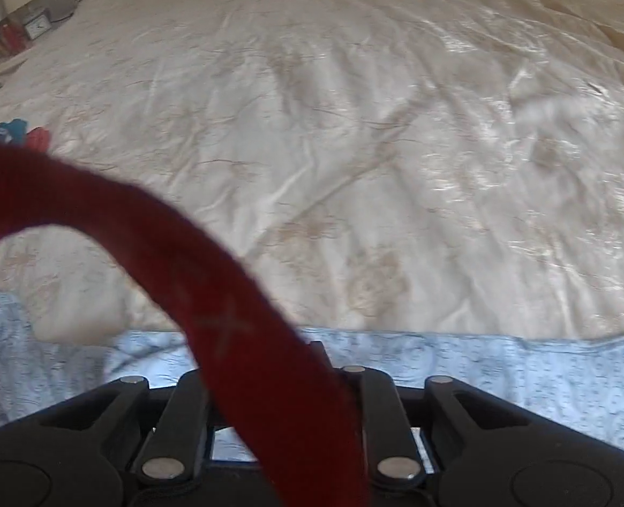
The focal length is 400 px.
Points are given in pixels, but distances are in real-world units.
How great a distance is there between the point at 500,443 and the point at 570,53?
0.609m

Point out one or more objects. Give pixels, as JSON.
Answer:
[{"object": "red strap", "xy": [258, 337]}]

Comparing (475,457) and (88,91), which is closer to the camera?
(475,457)

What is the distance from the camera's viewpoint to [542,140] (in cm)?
36.5

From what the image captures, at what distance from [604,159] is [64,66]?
1.009 meters

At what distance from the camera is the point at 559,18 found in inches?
20.42

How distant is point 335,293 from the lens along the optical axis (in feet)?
1.000

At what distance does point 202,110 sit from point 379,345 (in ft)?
1.216

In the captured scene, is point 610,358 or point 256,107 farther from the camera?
point 256,107

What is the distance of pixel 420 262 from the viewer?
30.4 cm

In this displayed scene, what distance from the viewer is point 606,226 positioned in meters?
0.290

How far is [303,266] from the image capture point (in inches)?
12.70

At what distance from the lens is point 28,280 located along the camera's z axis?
35.4 centimetres

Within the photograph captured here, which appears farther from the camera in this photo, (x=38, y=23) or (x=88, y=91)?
(x=38, y=23)

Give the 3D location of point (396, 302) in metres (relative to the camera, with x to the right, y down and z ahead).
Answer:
(0.063, 0.036, 0.290)

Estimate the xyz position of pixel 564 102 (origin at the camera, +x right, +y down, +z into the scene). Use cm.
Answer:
(30.2, -17.9, 38.4)

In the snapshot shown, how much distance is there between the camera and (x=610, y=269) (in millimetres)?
268

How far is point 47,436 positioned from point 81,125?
617 millimetres
